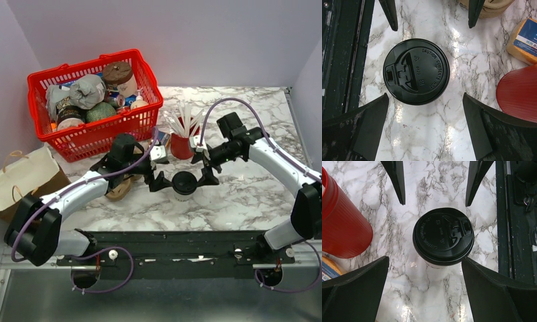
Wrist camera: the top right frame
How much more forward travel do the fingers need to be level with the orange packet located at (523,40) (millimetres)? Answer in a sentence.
For the fingertips to be even with the orange packet located at (523,40), the arm must advance 140 millimetres.

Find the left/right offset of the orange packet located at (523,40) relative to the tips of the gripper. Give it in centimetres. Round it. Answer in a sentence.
The left/right gap between the gripper fingers and the orange packet located at (523,40) measures 19 centimetres to the right.

